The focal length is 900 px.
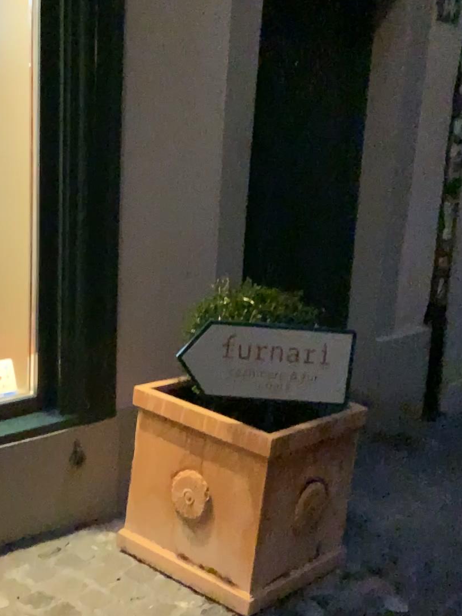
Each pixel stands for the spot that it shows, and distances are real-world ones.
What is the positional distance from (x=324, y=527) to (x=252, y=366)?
65 centimetres

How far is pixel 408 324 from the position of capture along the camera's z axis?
189 inches

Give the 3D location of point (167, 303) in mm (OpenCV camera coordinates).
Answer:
(-243, -19, 3430)

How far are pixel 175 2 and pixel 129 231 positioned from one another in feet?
2.66

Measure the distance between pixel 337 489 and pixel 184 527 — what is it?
19.8 inches

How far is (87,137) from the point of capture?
2.92 metres

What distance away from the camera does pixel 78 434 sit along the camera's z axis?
10.2 feet

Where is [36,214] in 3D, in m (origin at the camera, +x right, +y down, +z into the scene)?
(-0.63, -0.31, 2.91)

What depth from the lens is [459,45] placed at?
4.62 metres

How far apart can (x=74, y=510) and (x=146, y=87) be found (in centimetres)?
150

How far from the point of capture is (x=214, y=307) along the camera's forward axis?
283cm

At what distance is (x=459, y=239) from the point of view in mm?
4922

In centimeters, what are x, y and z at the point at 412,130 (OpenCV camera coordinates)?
(92, -90, 455)

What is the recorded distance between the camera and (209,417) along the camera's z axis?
2.68 meters

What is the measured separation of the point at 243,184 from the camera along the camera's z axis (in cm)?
369

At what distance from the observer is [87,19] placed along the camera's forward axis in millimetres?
2838
